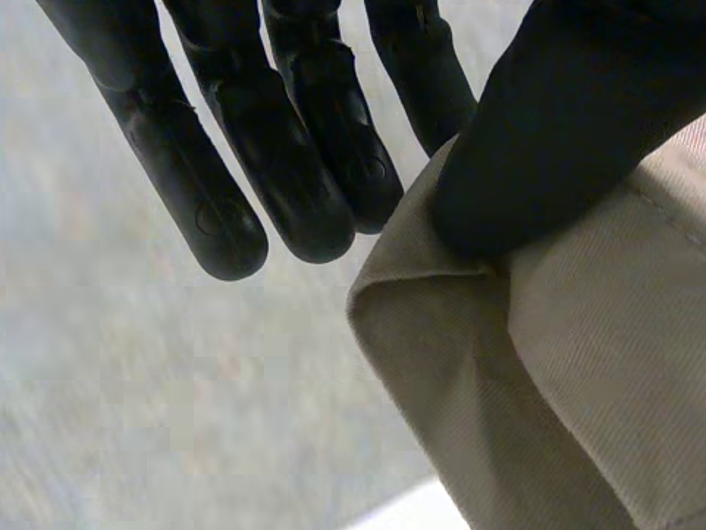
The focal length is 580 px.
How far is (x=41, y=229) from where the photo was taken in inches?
23.60

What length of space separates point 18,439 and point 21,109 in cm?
33.5

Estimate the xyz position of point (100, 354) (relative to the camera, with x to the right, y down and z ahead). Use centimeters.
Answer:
(-26.2, 9.3, 61.1)

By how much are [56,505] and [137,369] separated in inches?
6.33

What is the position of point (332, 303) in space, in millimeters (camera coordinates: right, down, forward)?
(-22, 43, 650)

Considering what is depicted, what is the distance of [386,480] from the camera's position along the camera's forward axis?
663 millimetres

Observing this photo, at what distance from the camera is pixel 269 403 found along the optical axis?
640mm

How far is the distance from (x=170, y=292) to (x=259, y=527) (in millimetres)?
277

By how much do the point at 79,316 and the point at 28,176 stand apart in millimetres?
150

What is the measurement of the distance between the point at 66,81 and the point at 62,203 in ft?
0.408

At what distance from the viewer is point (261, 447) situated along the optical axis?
640 mm

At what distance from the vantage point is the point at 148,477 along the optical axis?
62.1cm

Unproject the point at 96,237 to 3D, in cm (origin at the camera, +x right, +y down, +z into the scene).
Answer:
(-26.5, -2.9, 60.8)

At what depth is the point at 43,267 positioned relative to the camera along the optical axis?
23.64 inches

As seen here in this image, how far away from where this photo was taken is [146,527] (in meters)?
0.622

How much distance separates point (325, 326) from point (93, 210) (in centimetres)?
27.1

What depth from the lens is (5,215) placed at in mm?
594

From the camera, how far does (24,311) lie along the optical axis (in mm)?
598
